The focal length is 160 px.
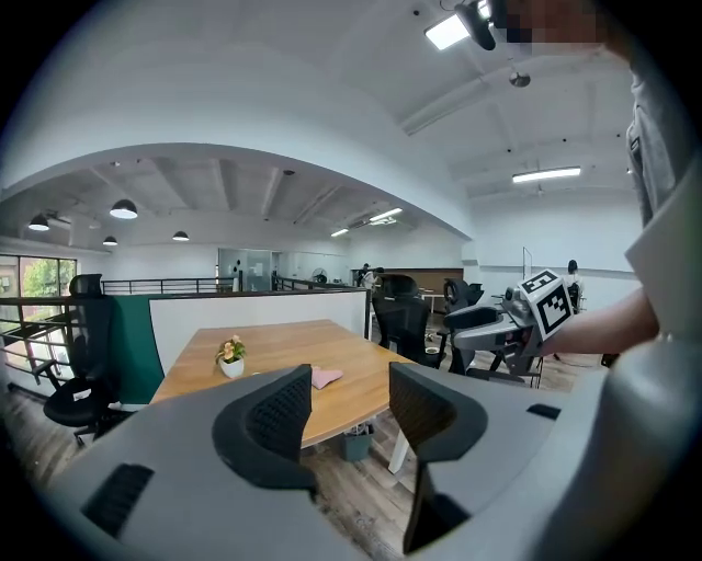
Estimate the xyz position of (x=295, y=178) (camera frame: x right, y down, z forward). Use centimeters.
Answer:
(-135.6, -267.7, 365.7)

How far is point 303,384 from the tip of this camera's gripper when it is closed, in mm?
42

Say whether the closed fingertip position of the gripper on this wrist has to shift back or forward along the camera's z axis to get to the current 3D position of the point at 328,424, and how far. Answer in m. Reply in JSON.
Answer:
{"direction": "forward", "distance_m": 0.249}

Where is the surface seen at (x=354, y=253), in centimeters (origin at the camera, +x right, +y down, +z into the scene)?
(20.9, -121.7, 654.1)

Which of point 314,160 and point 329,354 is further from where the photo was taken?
point 314,160

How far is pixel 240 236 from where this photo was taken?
202.96 inches

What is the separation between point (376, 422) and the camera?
3.583 ft

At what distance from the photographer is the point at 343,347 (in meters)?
0.87

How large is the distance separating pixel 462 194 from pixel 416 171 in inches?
74.88

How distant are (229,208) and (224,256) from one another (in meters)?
1.69

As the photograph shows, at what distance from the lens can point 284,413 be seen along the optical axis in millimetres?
70

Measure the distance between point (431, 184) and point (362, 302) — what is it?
94.30 inches

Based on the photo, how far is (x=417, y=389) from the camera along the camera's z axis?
0.07 meters

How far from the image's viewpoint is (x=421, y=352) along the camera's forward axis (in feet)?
3.68

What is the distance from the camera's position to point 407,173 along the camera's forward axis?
2.06 metres

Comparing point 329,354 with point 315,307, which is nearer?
point 329,354

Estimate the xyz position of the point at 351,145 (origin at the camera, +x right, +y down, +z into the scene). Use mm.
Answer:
(22, -1564, 1544)

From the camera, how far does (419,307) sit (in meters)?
1.03

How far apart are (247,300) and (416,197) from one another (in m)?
2.46

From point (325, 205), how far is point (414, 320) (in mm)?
5111

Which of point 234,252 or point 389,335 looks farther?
point 234,252

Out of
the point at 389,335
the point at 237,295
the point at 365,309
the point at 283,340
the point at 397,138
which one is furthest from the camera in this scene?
the point at 397,138

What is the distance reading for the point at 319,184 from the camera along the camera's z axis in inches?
156.48

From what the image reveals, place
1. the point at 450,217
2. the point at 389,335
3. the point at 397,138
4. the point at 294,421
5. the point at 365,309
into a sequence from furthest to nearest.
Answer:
the point at 450,217 > the point at 397,138 > the point at 365,309 > the point at 389,335 > the point at 294,421

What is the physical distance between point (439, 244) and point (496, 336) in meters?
4.87

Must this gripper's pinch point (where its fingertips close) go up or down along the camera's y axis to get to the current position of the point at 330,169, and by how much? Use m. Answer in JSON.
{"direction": "up", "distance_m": 1.180}

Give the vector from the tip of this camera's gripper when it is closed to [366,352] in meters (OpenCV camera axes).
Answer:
(0.082, 0.301, 0.712)
